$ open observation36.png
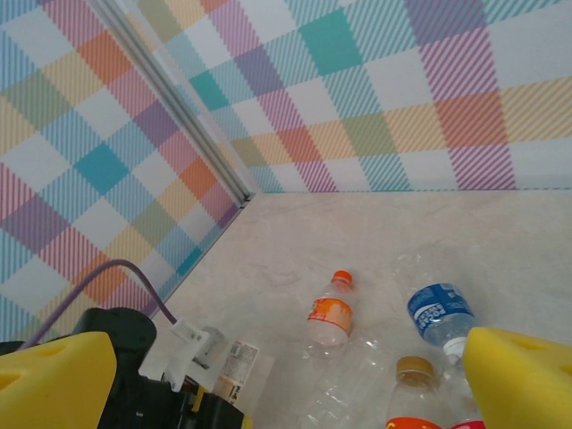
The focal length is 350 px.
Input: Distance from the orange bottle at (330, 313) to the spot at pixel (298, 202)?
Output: 15.5 in
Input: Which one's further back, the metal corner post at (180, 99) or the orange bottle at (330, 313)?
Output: the metal corner post
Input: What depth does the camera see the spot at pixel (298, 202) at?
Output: 32.9 in
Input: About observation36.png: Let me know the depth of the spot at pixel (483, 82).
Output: 18.7 in
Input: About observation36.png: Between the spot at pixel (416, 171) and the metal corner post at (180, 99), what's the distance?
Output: 23.2 in
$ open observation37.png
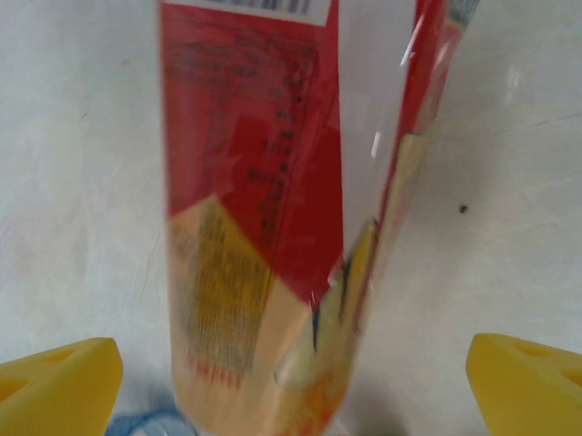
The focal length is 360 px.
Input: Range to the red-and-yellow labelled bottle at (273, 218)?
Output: 2.9 in
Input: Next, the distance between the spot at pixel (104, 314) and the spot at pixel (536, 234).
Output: 9.2 in
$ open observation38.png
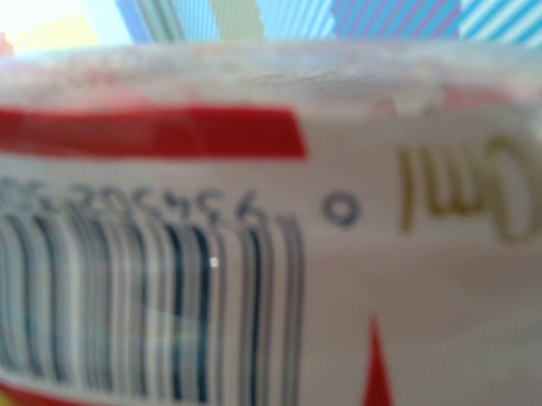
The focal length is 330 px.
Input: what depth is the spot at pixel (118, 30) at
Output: 16.3 in
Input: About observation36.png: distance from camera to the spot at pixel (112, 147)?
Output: 31.0 in
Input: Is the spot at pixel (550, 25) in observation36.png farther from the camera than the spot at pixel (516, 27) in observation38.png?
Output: yes
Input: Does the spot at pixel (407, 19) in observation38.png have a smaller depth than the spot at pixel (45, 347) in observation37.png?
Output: yes
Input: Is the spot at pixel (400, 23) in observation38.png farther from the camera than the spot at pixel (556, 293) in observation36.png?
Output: no
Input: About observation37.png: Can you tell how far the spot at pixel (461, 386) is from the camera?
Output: 5.6 in
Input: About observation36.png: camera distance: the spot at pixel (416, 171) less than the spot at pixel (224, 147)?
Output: yes
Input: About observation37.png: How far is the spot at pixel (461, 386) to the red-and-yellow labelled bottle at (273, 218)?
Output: 4.7 in
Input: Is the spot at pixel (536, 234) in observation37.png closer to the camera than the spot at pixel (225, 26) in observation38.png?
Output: yes
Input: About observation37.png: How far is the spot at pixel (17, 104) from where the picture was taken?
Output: 7.5 in
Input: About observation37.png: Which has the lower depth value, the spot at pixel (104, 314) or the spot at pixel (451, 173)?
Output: the spot at pixel (451, 173)
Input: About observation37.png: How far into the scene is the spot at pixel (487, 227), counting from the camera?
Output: 4.6 in
